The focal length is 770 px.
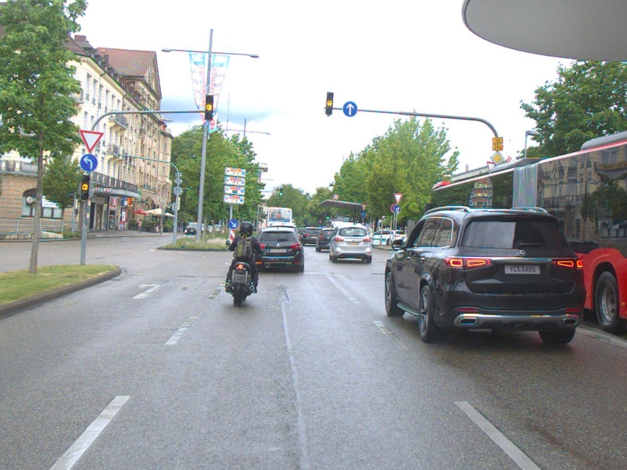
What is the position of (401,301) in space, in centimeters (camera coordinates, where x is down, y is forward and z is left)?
(107, 1311, -149)

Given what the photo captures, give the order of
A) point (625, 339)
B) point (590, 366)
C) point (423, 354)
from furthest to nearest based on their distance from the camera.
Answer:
point (625, 339) → point (423, 354) → point (590, 366)

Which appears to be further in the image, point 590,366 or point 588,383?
point 590,366

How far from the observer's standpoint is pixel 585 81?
43511mm

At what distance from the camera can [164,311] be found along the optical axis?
1395cm

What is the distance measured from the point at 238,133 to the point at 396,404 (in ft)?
229

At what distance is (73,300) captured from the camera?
48.9 feet

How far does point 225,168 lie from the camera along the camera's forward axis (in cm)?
5377

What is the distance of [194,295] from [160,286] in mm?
2582

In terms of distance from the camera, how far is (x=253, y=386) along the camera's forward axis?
7.46m

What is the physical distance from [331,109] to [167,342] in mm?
20278

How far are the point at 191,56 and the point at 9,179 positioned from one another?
27.4 meters

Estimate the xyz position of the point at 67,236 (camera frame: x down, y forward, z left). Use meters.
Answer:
(0.10, 62.82, 19.96)

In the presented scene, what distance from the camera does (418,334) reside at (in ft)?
36.9

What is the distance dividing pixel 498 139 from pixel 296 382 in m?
24.1

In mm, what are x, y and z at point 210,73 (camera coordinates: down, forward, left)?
(-9951, 49899, 6652)

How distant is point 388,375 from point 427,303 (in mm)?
2731

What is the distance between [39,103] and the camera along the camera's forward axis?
20.7 metres

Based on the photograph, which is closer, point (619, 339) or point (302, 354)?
point (302, 354)

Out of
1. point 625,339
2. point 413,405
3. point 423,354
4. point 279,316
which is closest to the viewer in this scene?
point 413,405

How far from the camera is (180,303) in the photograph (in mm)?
15111

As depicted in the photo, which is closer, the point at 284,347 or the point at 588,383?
the point at 588,383

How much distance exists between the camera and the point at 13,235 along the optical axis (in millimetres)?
60412
